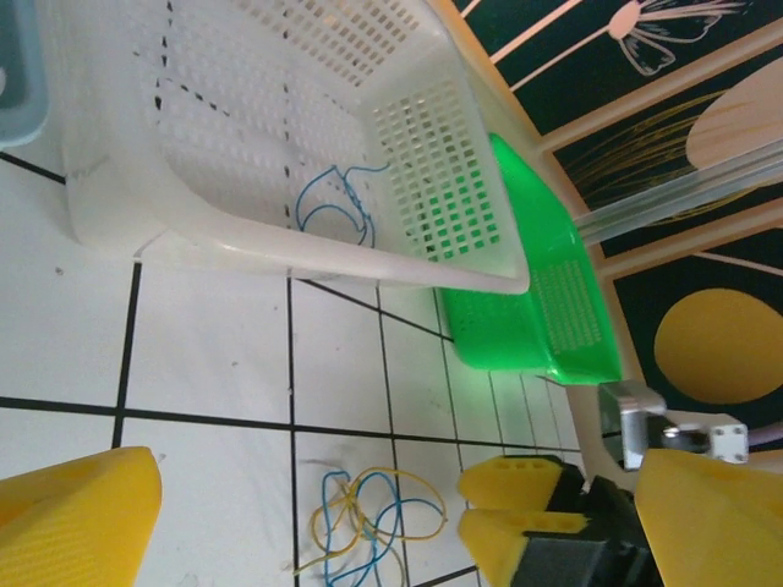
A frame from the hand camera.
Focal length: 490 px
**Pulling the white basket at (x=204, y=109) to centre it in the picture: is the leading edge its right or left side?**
right

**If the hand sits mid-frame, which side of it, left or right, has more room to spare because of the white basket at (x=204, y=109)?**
right

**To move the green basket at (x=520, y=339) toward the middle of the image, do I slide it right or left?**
left

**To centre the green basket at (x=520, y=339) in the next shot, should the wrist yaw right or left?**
right

